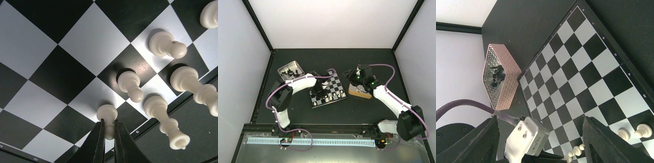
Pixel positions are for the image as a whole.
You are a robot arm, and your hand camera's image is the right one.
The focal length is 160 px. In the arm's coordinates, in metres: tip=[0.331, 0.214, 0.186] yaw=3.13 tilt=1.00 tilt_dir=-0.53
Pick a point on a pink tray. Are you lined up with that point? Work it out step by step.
Pink tray: pixel (507, 95)
Going straight down, the gripper lands at: (647, 96)
Offset right in the picture ≈ -0.377 m
Offset up in the picture ≈ -0.049 m
Picture right, in the arm's axes = (cos(yaw), sin(yaw)) = (cos(3.13), sin(3.13)) = (-1.000, 0.012)
Picture up, in the arm's axes = (-sin(yaw), cos(yaw)) = (-0.012, -1.000)
Move = offset right × picture right + offset up × picture up = -0.377 × (-1.000, 0.012) + (-0.049) × (-0.012, -1.000) = (0.378, 0.044) m
Target = tip + move = (0.331, 0.214) + (0.378, 0.044) = (0.709, 0.258) m
Length of the move = √(0.378² + 0.044²) = 0.381 m
Lined up (within 0.02 m)? 0.381 ≥ 0.02, so no
